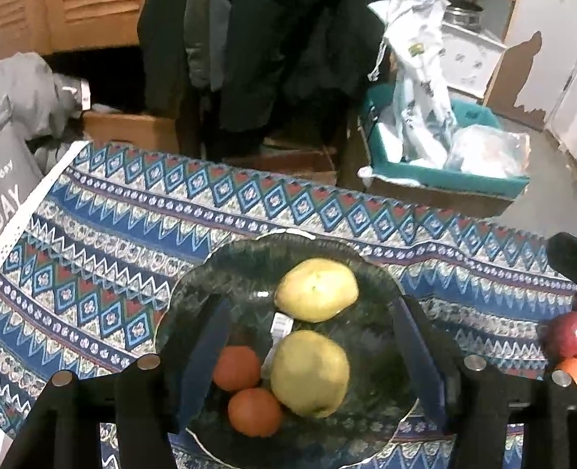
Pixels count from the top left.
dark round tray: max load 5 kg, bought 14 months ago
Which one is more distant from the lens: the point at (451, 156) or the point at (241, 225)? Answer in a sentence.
In this photo, of the point at (451, 156) and the point at (241, 225), the more distant one is the point at (451, 156).
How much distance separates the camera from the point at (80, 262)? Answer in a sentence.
The camera is separated from the point at (80, 262) by 33.4 cm.
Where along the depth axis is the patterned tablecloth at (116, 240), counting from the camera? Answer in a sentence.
The distance between the lens and the patterned tablecloth at (116, 240) is 36.1 cm.
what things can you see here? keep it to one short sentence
there's a dark round tray with some roundish yellow and orange-red produce on it, a patterned cloth, a teal bin with plastic bags, and some clothes in the back.
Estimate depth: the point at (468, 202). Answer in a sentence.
The picture puts the point at (468, 202) at a depth of 56.2 cm.
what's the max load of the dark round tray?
5 kg
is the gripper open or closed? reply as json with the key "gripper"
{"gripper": "open"}
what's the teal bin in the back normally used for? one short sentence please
it's normally used for storing or carrying things.
